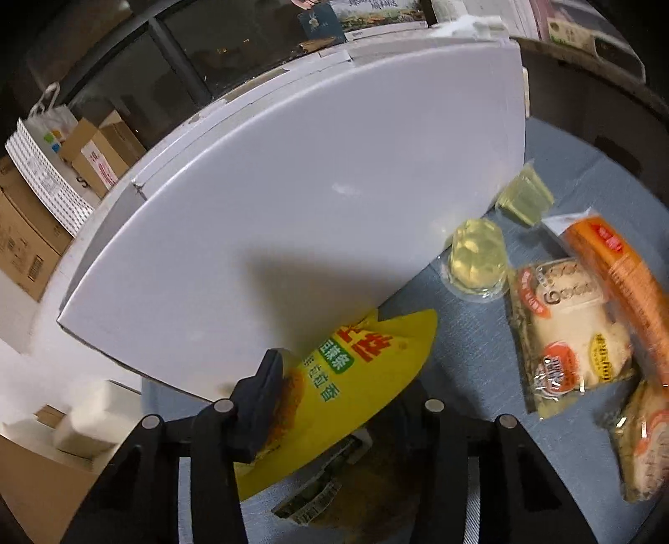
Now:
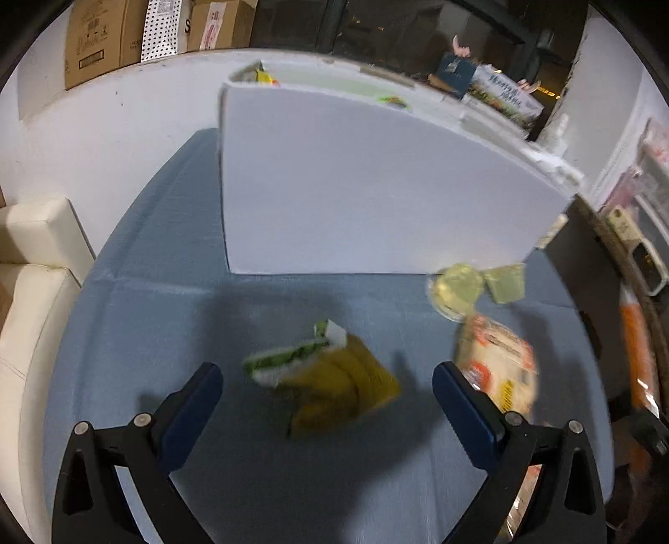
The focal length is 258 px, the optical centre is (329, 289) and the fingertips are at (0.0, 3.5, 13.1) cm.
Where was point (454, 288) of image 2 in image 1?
[469, 260]
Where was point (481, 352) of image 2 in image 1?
[548, 328]
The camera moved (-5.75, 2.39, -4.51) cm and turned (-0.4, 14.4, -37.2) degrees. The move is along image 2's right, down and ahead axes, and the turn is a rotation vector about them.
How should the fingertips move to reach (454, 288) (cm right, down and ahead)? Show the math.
In image 1: (469, 260)
Lens distortion: significant, but it mostly cancels in the depth
With the camera's turn undone = (469, 260) rotated by (0.4, -14.4, 37.2) degrees = (388, 324)
Disparity in x = 388 - 454 = -66 px
Pixels from centre = 388 - 329 = 59 px
Depth = (focal length × move right - pixels from centre × move ahead) / disparity = (258 × (-5.75) - 59 × (-4.51)) / (-66) = (-1483.5 - (-266.09)) / (-66) = -1217.41 / (-66) = 18.4 cm
Right of the camera ≈ 9.8 cm
Down from the camera ≈ -0.1 cm
Offset = (right, down, depth) - fingertips = (9.8, -0.1, 18.4) - (0.0, 3.5, 13.1) = (9.8, -3.6, 5.3) cm
Is that point where the fingertips would close? no
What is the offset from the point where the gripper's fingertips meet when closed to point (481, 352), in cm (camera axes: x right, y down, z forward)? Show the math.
In image 1: (548, 328)
Lens distortion: significant, but it mostly cancels in the depth
With the camera's turn undone = (548, 328) rotated by (0.4, -14.4, 37.2) degrees = (403, 410)
Disparity in x = 403 - 481 = -78 px
Pixels from centre = 403 - 329 = 74 px
Depth = (focal length × move right - pixels from centre × move ahead) / disparity = (258 × (-5.75) - 74 × (-4.51)) / (-78) = (-1483.5 - (-333.74)) / (-78) = -1149.76 / (-78) = 14.7 cm
Right of the camera ≈ 10.2 cm
Down from the camera ≈ 4.2 cm
Offset = (right, down, depth) - fingertips = (10.2, 4.2, 14.7) - (0.0, 3.5, 13.1) = (10.2, 0.7, 1.6) cm
Is that point where the fingertips would close? no
